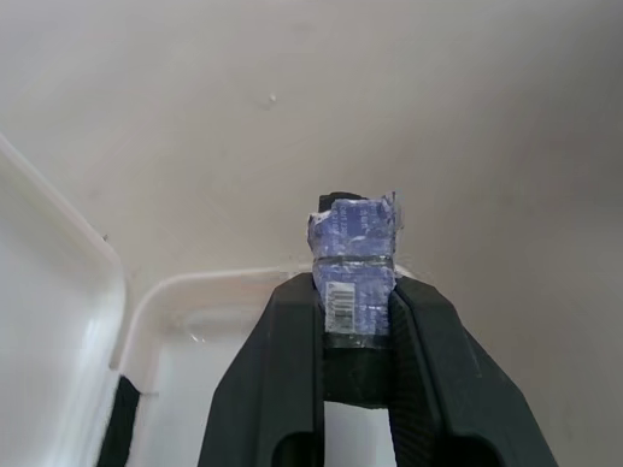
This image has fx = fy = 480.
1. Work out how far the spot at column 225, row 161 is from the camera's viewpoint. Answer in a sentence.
It's about 203 millimeters away.
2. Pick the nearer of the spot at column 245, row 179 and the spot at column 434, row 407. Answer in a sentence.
The spot at column 434, row 407 sits closer.
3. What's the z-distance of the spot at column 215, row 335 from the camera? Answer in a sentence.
The camera is 144 millimeters from the spot at column 215, row 335.
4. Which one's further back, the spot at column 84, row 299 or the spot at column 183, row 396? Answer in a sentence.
The more distant is the spot at column 84, row 299.
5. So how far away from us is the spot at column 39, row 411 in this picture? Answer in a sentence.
That's 141 millimeters.
